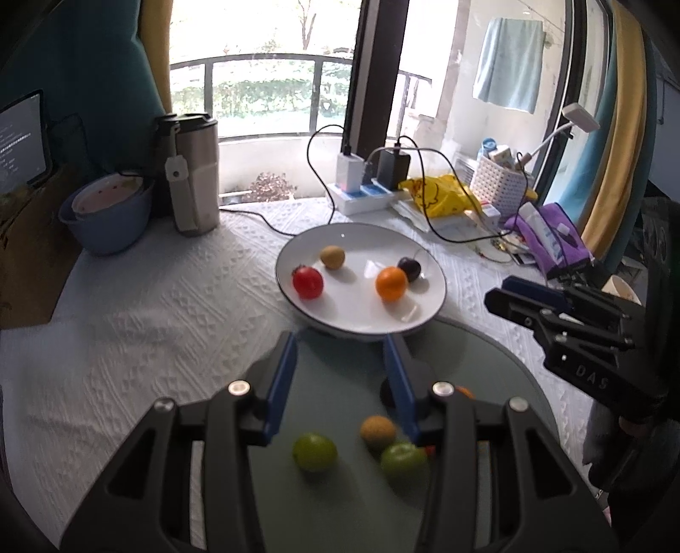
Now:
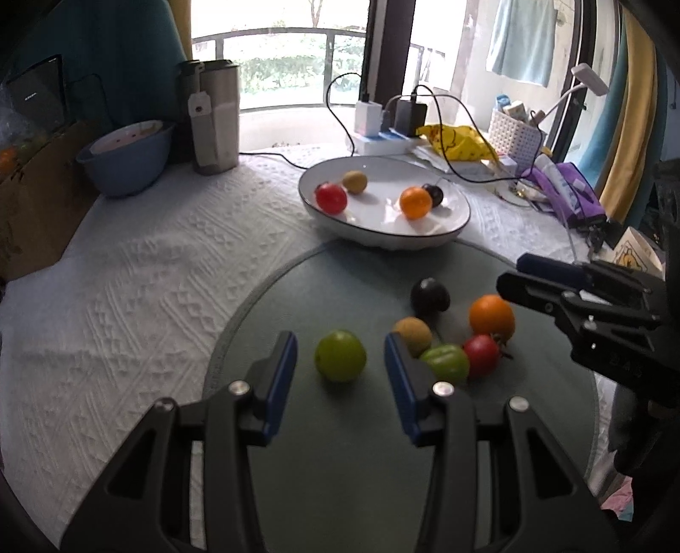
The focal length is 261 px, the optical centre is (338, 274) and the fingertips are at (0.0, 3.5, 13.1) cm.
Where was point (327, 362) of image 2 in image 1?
[303, 459]
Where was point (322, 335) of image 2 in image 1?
[298, 436]
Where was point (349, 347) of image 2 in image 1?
[322, 447]
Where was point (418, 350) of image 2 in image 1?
[382, 446]
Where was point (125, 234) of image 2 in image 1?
[111, 304]
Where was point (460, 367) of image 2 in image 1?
[419, 462]
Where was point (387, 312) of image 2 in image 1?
[359, 407]
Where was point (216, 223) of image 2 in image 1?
[198, 301]
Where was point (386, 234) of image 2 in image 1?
[358, 332]
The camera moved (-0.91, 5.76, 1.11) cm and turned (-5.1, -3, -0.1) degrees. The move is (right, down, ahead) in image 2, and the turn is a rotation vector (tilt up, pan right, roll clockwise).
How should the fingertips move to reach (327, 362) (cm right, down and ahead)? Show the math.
In image 1: (303, 459)
Lens distortion: too large to triangulate
Depth ≈ 13.1 cm
Right of the camera ≈ -0.6 cm
Down from the camera ≈ 4.6 cm
From the fingertips = (right, down, depth) - fingertips = (-0.6, 4.6, 13.1) - (0.0, 3.5, 13.1) = (-0.6, 1.1, 0.0) cm
Between the fingers? maybe
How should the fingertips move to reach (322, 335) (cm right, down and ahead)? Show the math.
In image 1: (298, 436)
Lens distortion: too large to triangulate
Depth ≈ 16.5 cm
Right of the camera = (x - centre x) · depth / focal length = (322 - 338) · 16.5 / 261 = -1.0 cm
Down from the camera = (y - centre y) · depth / focal length = (335 - 274) · 16.5 / 261 = 3.9 cm
From the fingertips = (right, down, depth) - fingertips = (-1.0, 3.9, 16.5) - (0.0, 3.5, 13.1) = (-1.0, 0.4, 3.4) cm
Between the fingers? no
